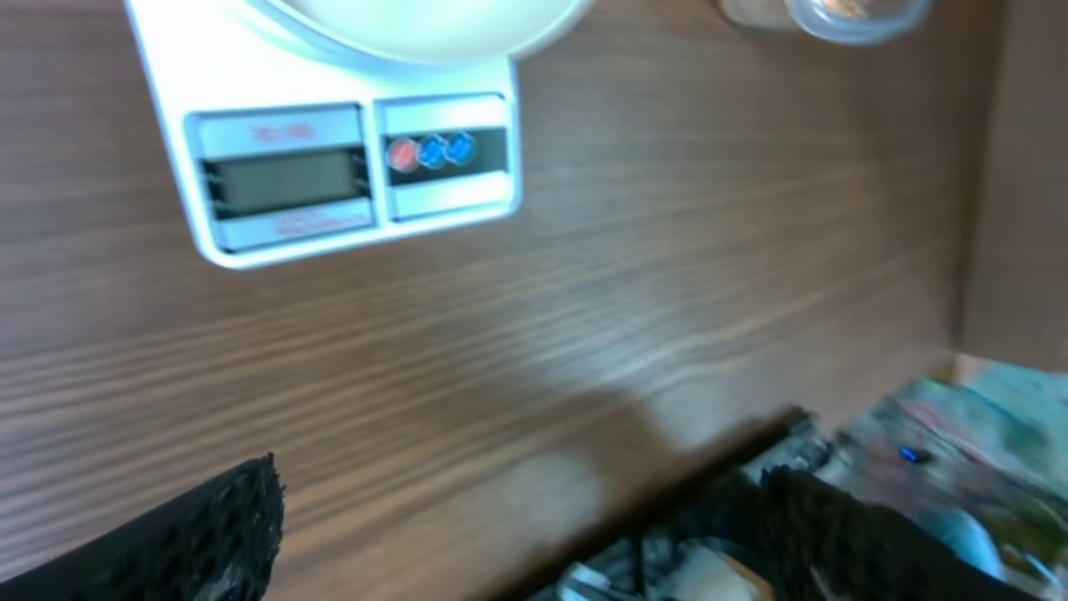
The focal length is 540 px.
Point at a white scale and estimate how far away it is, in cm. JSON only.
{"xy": [342, 149], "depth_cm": 23.3}
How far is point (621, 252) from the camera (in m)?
0.361
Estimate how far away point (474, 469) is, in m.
0.329
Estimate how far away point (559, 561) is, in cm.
38.8
